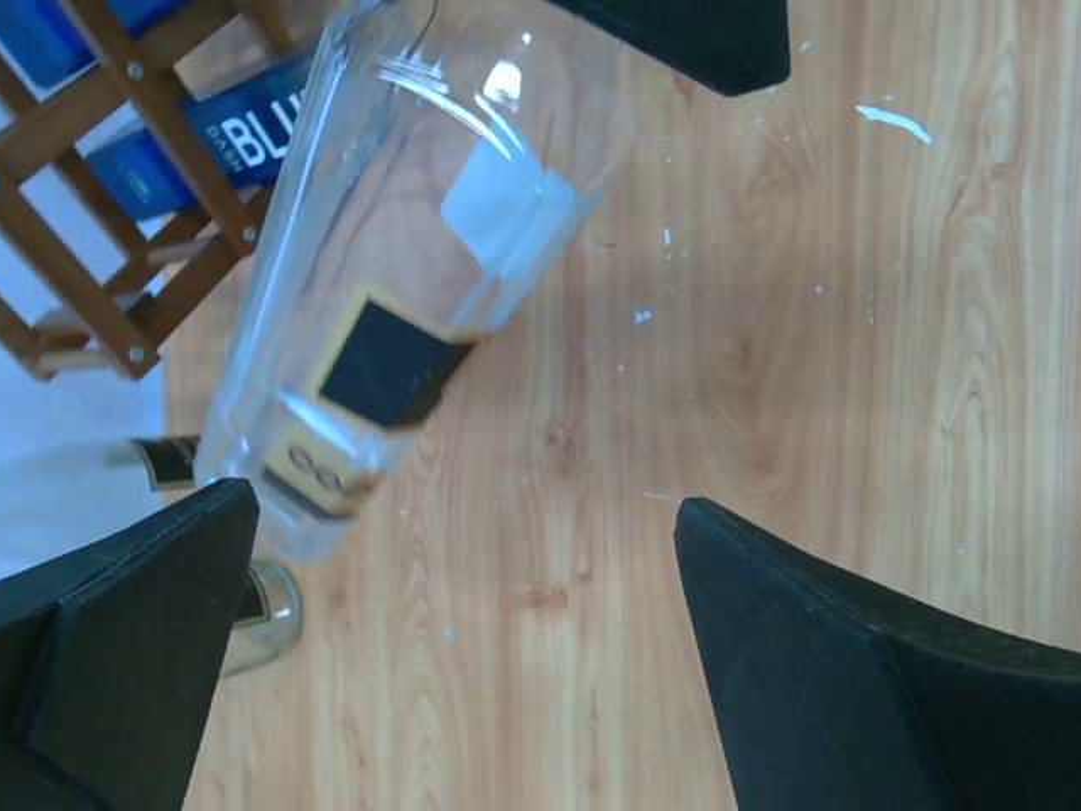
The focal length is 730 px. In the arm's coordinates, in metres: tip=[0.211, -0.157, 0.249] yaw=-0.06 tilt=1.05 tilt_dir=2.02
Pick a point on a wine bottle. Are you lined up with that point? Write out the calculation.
Wine bottle: pixel (63, 497)
Spot straight below the gripper: (807, 454)
Gap right in the picture: about -0.385 m
Gap up in the picture: about -0.044 m
Picture right, in the arm's axes = (cos(yaw), sin(yaw)) = (cos(-0.06), sin(-0.06)) = (0.998, -0.060)
Picture up, in the arm's axes = (-sin(yaw), cos(yaw)) = (0.060, 0.998)
Move = gap right * picture right + gap up * picture up = -0.385 * (0.998, -0.060) + (-0.044) * (0.060, 0.998) = (-0.387, -0.021) m
Goal = tip + move = (0.211, -0.157) + (-0.387, -0.021) = (-0.176, -0.178) m
Distance to move = sqrt((-0.387)^2 + (-0.021)^2) = 0.388 m
Lined up (within 0.02 m)? 0.388 >= 0.02, so no
